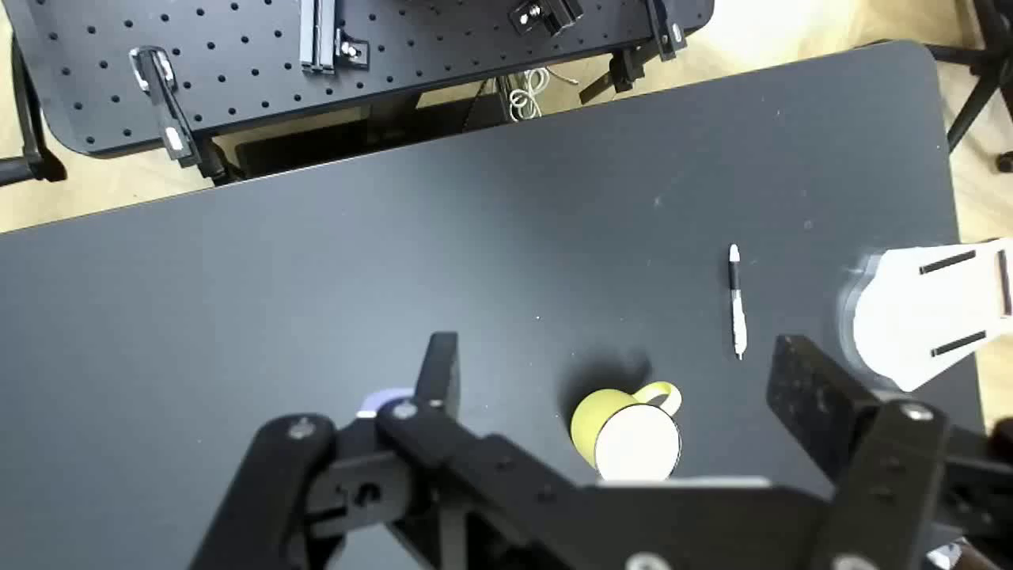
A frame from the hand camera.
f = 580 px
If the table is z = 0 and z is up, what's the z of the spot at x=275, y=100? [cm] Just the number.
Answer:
0.0
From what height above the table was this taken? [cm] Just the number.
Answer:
60.8
